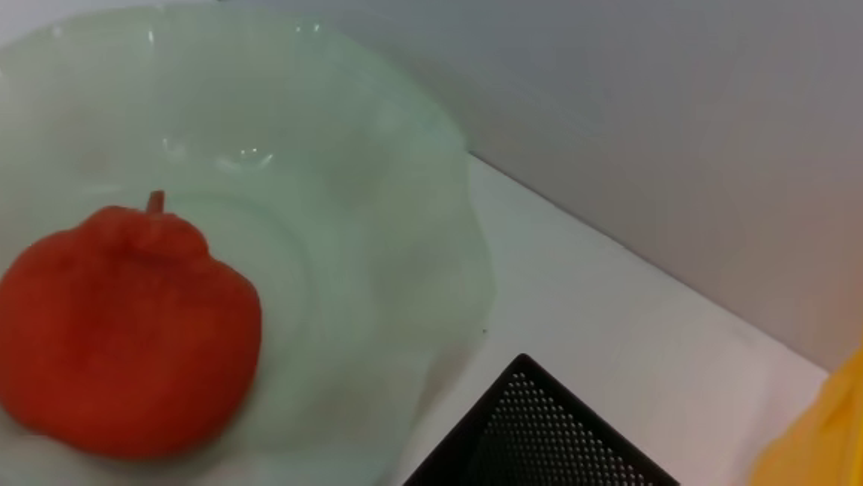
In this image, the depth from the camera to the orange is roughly 285 mm.
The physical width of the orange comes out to 85 mm.
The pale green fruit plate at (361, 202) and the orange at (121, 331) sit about 128 mm from each other.
